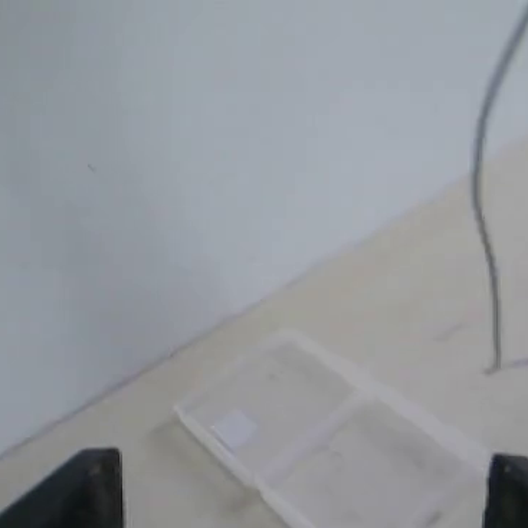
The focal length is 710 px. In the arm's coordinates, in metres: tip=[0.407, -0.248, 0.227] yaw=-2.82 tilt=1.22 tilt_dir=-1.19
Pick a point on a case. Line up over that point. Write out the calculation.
Case: pixel (328, 461)
Spot straight below the gripper: below the picture
Error right in the picture ≈ -0.024 m
Error up in the picture ≈ 0.213 m
Picture right, in the arm's axes = (cos(yaw), sin(yaw)) = (cos(-2.82), sin(-2.82)) = (-0.949, -0.316)
Picture up, in the arm's axes = (-sin(yaw), cos(yaw)) = (0.316, -0.949)
Move = error right * picture right + error up * picture up = -0.024 * (-0.949, -0.316) + 0.213 * (0.316, -0.949) = (0.090, -0.195) m
New position = tip + move = (0.407, -0.248) + (0.090, -0.195) = (0.497, -0.443) m
Distance to move = sqrt(0.090^2 + (-0.195)^2) = 0.215 m
Lined up to begin with (within 0.02 m)? 0.215 >= 0.02, so no
